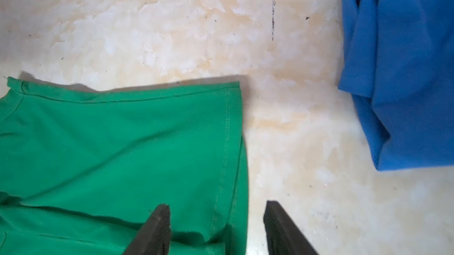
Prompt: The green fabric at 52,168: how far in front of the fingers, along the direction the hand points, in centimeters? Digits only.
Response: 15.2

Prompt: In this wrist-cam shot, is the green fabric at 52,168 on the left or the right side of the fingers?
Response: left

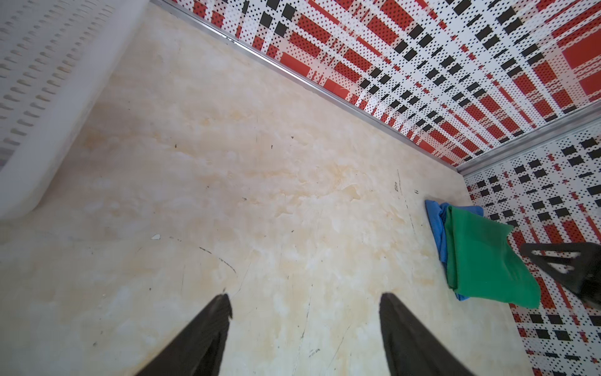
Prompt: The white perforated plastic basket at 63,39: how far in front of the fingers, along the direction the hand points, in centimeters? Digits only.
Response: 21.3

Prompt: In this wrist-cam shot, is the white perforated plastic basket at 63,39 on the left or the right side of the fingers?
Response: left

